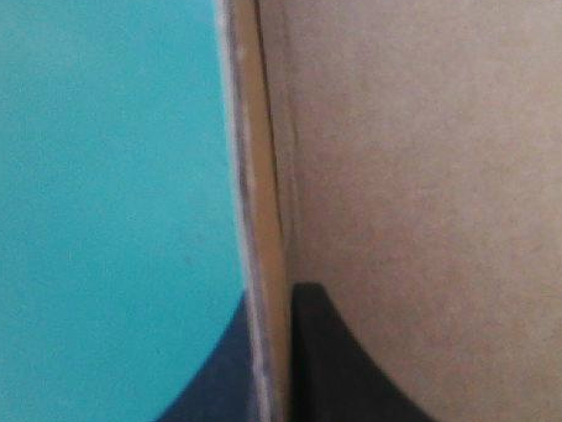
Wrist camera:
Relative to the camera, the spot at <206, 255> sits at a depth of 330 mm.
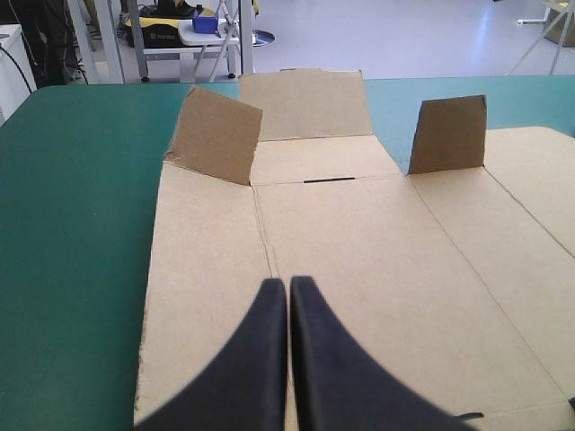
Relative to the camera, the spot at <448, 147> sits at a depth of 523 mm.
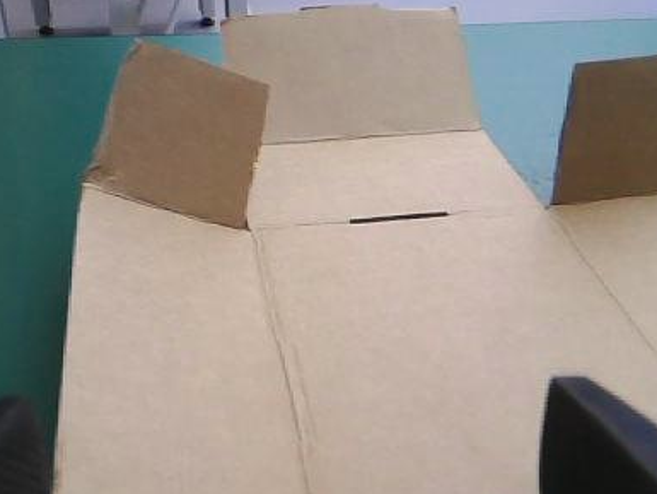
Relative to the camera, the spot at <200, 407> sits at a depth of 372 mm.
